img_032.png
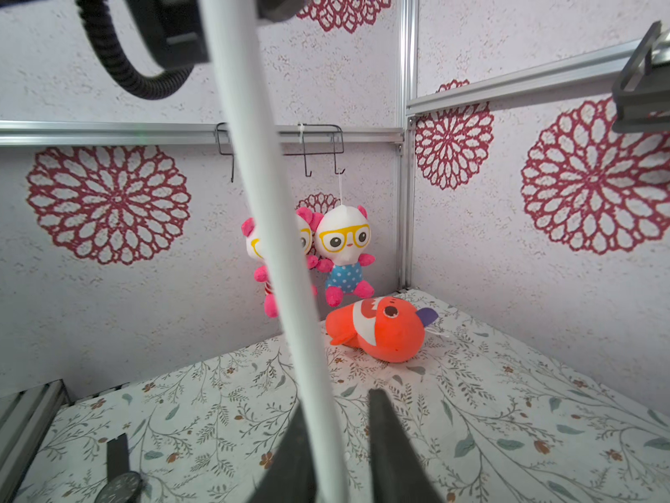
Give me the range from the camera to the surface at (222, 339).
Somewhere near 60.1 centimeters.
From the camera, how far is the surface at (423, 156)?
67.2 centimeters.
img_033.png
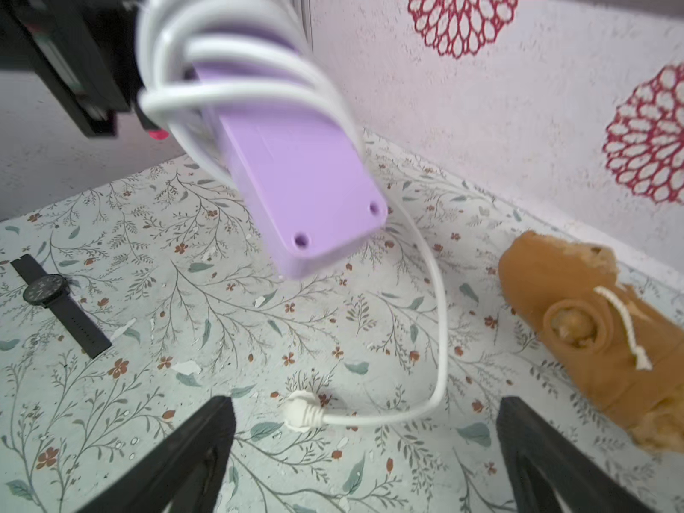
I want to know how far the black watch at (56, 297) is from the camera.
Maybe 38.8 centimeters.
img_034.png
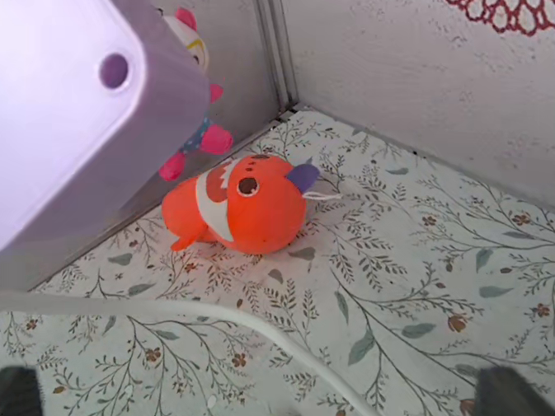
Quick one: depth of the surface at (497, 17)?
56.8 centimeters from the camera.
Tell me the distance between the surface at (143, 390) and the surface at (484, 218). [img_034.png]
Roughly 39.1 centimeters.
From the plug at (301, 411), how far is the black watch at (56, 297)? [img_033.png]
approx 34.1 centimeters
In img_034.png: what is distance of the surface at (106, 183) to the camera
The surface at (106, 183) sits about 10.3 centimeters away.
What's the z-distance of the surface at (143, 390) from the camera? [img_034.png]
56.1 centimeters.
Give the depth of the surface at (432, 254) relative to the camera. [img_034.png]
Roughly 60.8 centimeters.
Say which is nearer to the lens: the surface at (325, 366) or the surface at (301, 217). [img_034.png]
The surface at (325, 366) is closest.
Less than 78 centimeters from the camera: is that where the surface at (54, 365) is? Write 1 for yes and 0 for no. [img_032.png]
1
